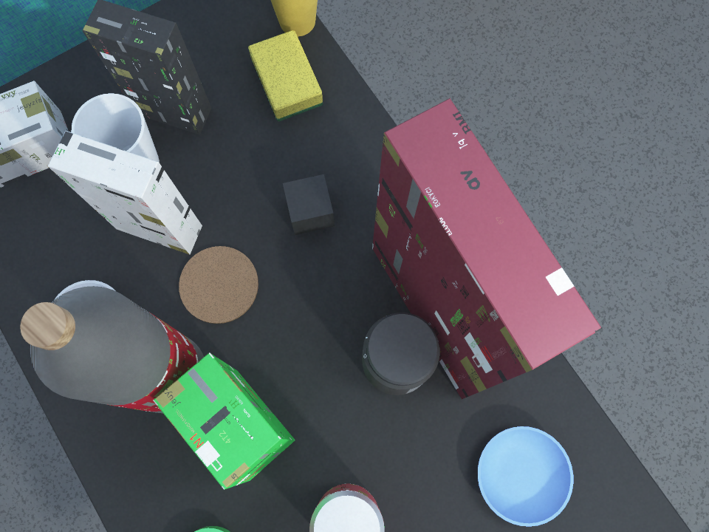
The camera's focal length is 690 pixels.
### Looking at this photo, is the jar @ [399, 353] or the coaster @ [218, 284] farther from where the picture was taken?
The coaster is further away.

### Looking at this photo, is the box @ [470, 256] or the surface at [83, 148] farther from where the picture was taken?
The surface at [83, 148] is further away.

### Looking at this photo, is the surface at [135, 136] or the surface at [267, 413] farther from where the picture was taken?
The surface at [135, 136] is further away.

